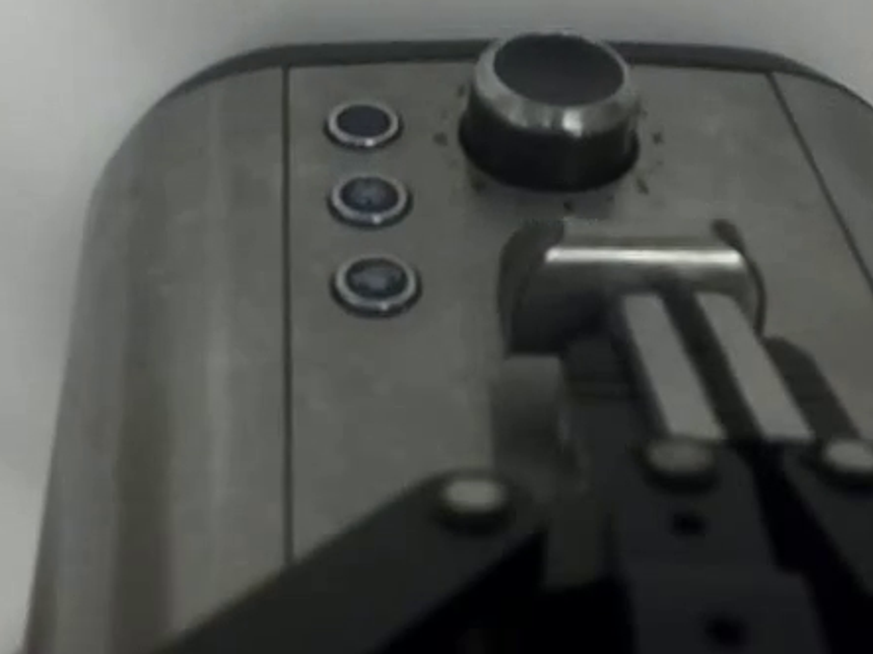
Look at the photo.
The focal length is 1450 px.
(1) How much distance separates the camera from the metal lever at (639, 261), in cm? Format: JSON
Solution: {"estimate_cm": 17.4}
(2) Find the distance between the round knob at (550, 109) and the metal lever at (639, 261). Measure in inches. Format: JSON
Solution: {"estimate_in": 1.3}
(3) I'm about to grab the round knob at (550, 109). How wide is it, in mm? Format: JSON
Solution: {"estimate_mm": 25}
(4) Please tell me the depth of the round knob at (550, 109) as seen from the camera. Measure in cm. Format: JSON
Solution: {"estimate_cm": 19.9}
